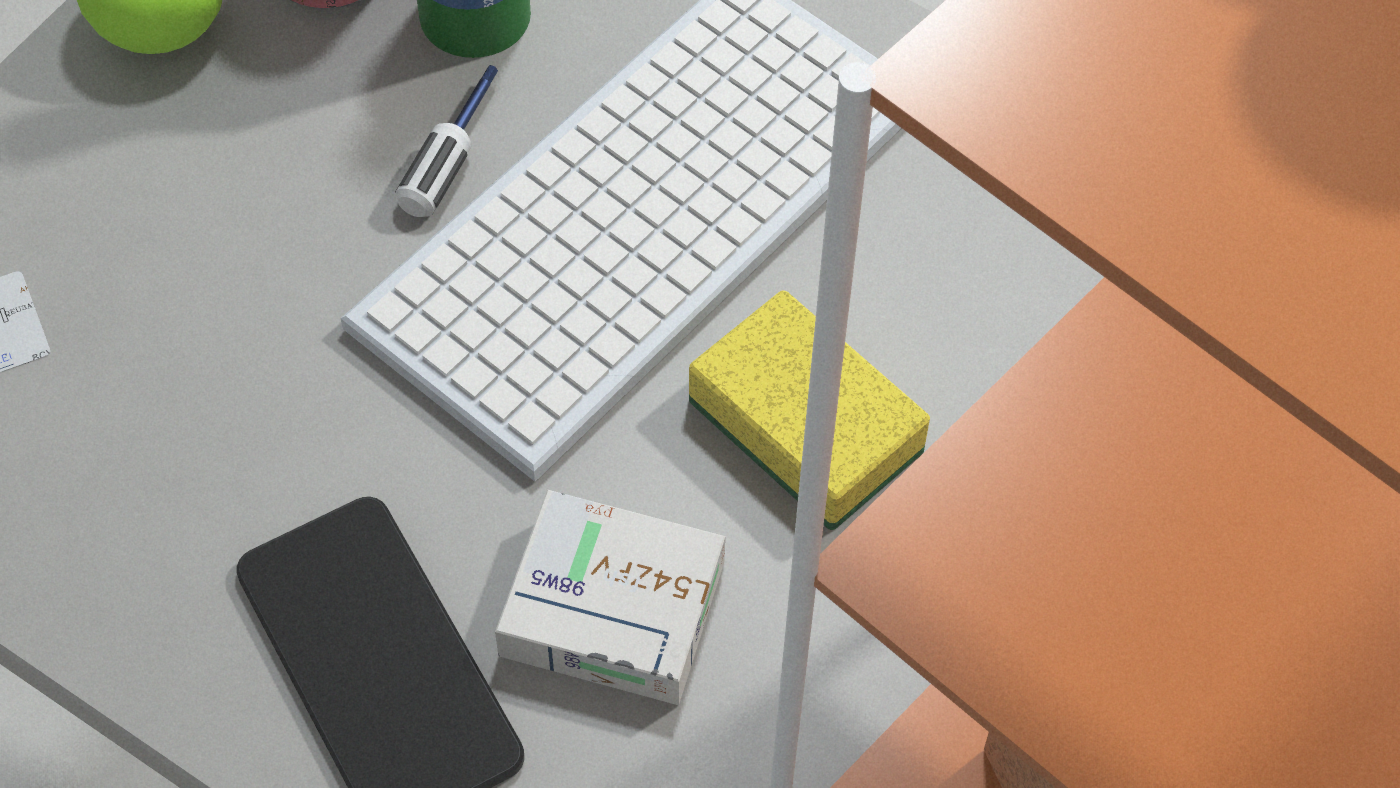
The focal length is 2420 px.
Operator: Depth estimate for the box at column 611, row 597, please. (Unit: inches)
Robot: 43.2 inches.
Operator: Find the depth of the sponge at column 773, row 399. (Unit: inches)
Robot: 45.0 inches.
Operator: How far is the box at column 611, row 597 from the phone at column 377, row 655, in inches?
Robot: 4.3 inches.
Operator: So how far away from us is the keyboard at column 619, row 228 in this picture, in inches?
Robot: 47.8 inches.
